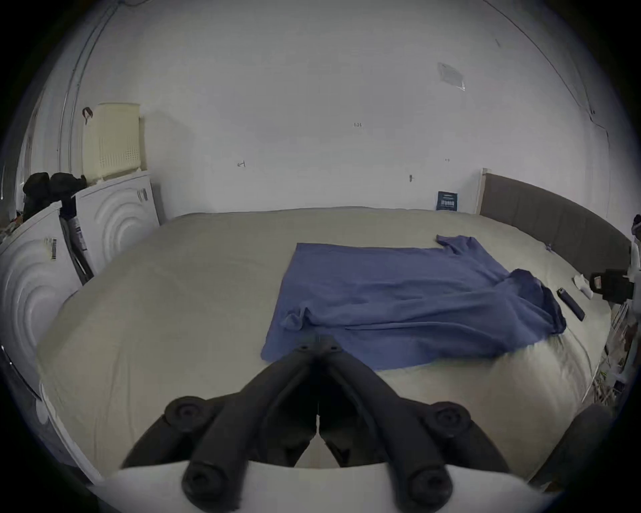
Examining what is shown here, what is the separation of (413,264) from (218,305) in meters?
0.436

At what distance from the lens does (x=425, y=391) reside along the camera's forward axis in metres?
0.172

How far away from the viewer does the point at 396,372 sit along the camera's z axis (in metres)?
0.203

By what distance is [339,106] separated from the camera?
31.56 inches

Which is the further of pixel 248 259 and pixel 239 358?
pixel 248 259

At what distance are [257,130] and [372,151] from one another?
641 millimetres

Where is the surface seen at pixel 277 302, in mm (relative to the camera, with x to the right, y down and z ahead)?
(-76, 80, 320)

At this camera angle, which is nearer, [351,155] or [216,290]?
[216,290]

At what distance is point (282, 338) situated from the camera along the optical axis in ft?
0.836

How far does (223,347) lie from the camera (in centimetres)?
23.3

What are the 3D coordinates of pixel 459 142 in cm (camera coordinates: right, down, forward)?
(90.8, -75.6, 87.1)

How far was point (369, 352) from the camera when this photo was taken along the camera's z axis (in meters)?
0.230

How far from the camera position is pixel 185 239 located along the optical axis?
591 millimetres

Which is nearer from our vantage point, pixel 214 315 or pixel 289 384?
pixel 289 384

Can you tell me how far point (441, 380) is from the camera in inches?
7.06

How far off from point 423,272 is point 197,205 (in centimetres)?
124.0

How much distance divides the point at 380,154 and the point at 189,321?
43.84 inches

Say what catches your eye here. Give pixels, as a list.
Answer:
- cream perforated basket (110, 138)
